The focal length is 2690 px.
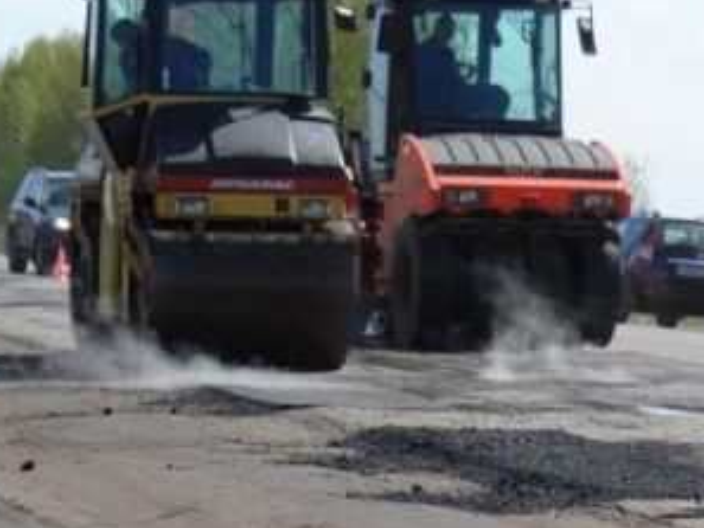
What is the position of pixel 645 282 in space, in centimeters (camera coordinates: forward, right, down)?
(3430, 376, 24)

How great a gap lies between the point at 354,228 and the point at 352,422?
12.8 ft

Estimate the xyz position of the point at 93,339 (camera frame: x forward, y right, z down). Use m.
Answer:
(22.27, -2.13, 0.63)

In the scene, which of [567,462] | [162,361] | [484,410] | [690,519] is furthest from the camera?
[162,361]

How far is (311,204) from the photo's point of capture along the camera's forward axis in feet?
62.7

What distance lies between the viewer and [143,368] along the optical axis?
20.3m

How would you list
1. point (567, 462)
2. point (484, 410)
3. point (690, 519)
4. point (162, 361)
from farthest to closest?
point (162, 361)
point (484, 410)
point (567, 462)
point (690, 519)

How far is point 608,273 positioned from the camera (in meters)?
22.1

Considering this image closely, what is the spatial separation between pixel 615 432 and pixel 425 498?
379 centimetres

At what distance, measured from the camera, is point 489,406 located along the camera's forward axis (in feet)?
57.5

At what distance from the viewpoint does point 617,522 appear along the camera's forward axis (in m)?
11.3

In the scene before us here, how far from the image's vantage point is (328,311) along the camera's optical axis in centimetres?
1942

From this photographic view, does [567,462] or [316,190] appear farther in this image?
[316,190]

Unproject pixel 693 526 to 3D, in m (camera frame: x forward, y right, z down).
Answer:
(11.14, 1.42, 1.10)

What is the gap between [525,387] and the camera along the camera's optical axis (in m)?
19.4

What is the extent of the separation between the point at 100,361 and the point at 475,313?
3130mm

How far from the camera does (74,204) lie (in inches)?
881

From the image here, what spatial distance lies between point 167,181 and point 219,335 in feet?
4.15

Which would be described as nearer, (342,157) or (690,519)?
(690,519)

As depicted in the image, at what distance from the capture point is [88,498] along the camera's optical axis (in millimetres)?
12114

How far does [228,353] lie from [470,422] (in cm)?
396

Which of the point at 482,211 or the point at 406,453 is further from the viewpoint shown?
the point at 482,211

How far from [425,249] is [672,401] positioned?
3.83m
